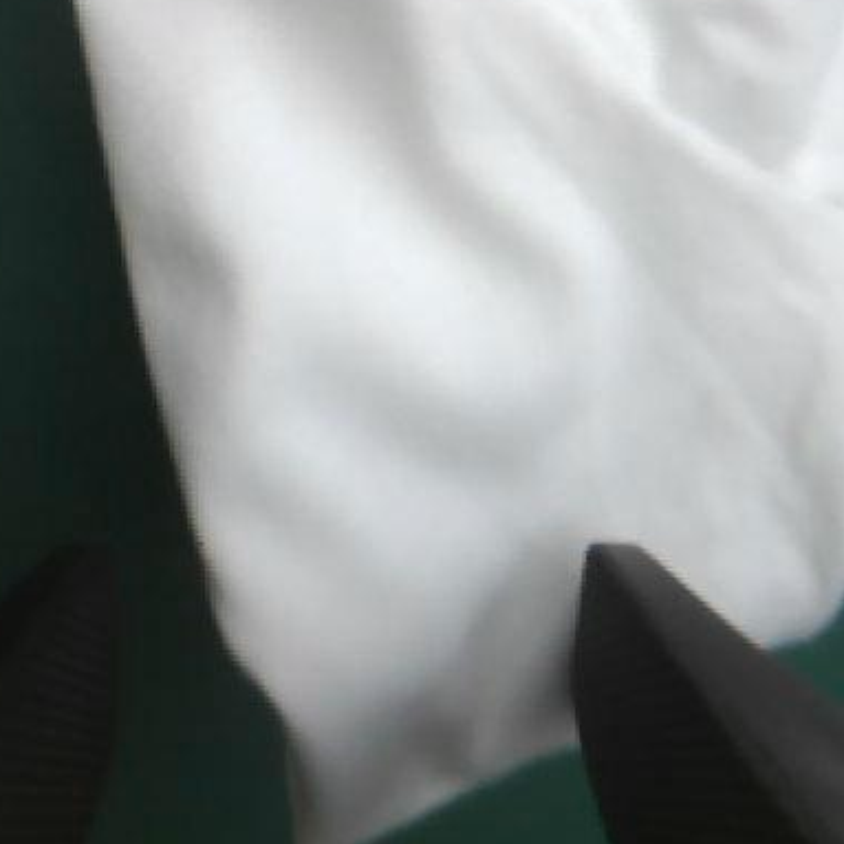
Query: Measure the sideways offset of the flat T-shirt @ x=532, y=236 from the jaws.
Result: 1.8 centimetres right, more or less.
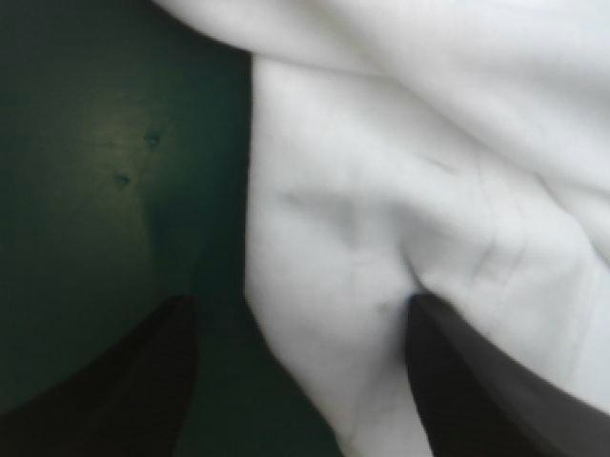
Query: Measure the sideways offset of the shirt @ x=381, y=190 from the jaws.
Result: 1.7 centimetres right, more or less.
